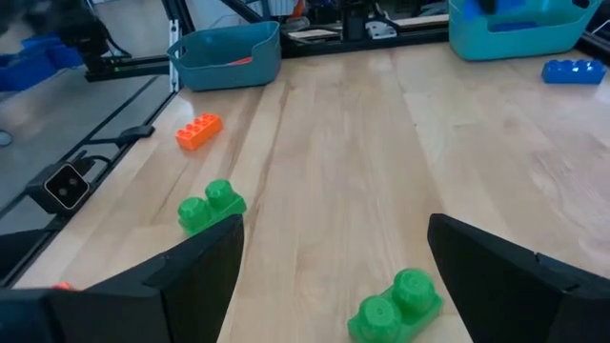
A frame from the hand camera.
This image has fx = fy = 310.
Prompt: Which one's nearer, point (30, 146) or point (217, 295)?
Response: point (217, 295)

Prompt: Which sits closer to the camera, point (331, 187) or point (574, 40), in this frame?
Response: point (331, 187)

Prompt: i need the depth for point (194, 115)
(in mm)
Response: 507

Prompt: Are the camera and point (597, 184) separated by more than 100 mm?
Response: yes

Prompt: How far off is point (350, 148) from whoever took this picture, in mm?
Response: 380

